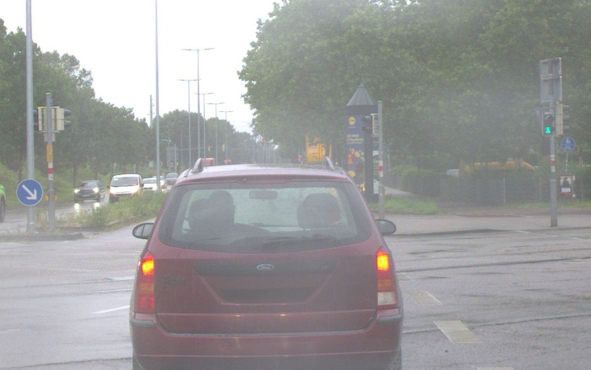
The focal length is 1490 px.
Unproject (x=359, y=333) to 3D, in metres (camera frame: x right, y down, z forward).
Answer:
(0.35, 0.81, 8.21)

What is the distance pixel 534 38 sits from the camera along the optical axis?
69185mm

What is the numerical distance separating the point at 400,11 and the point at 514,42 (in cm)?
611

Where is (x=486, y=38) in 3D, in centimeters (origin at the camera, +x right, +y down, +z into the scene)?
(905, -688, 7084)

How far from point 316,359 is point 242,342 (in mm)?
415

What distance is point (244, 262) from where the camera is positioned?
8205 mm

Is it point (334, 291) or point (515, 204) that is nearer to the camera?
point (334, 291)

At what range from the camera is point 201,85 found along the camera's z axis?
818cm

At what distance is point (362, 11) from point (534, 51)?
8.60 metres

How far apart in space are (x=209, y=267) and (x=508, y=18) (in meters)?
60.4

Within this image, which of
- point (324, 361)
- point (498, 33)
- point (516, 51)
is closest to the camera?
point (324, 361)

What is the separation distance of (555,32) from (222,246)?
6167 centimetres

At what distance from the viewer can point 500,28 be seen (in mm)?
68083

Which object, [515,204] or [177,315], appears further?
[515,204]

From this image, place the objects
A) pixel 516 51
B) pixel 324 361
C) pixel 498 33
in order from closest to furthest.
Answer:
pixel 324 361 → pixel 516 51 → pixel 498 33

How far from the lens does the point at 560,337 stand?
1290 cm

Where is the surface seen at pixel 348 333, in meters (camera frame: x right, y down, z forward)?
(0.29, 0.81, 8.21)

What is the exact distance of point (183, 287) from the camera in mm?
8196

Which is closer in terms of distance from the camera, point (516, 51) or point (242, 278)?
point (242, 278)

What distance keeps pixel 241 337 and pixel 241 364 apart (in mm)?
157

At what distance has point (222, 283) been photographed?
8174mm

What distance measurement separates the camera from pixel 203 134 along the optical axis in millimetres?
8260

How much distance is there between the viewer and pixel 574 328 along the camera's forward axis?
13.5 meters
